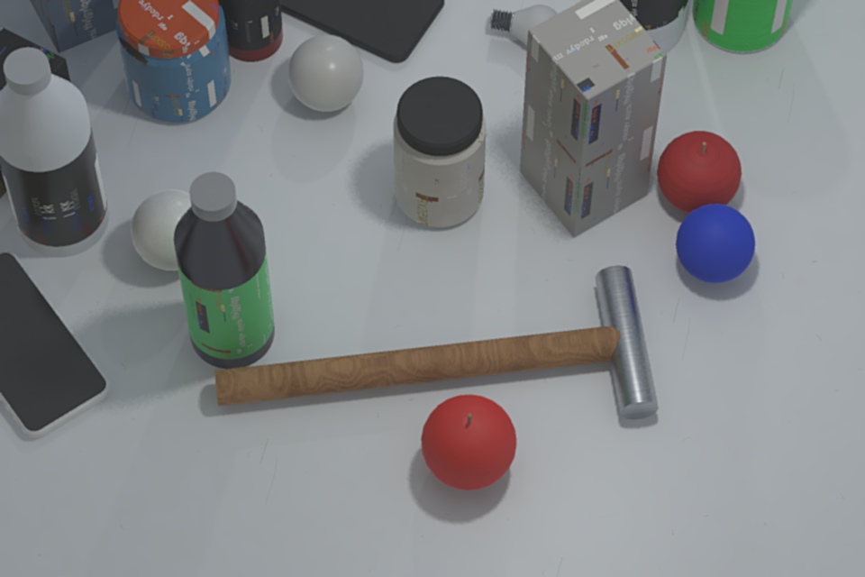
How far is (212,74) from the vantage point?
1819 millimetres

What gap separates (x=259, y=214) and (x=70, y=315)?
158 mm

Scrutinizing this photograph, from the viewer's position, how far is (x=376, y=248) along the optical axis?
1.803 meters

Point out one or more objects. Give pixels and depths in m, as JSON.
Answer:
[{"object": "bottle", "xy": [50, 159], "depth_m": 1.688}, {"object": "jar", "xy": [439, 151], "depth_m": 1.723}]

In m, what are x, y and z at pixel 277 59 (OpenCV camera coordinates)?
(-0.118, -0.174, 1.886)

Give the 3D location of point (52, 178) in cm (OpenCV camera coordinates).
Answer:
(-26.2, -7.5, 170.9)

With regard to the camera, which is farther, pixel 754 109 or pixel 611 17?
pixel 754 109

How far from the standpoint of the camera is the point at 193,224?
162.5 centimetres

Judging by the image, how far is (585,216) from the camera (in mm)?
1790

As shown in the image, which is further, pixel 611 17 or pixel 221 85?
pixel 221 85

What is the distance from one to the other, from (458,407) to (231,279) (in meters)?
0.176

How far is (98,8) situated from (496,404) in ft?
1.484

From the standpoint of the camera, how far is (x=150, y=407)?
1737 millimetres

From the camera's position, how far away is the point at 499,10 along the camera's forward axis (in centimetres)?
188.6

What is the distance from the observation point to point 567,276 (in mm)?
1791

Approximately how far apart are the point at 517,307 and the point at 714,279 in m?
0.141

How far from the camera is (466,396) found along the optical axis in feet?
5.526
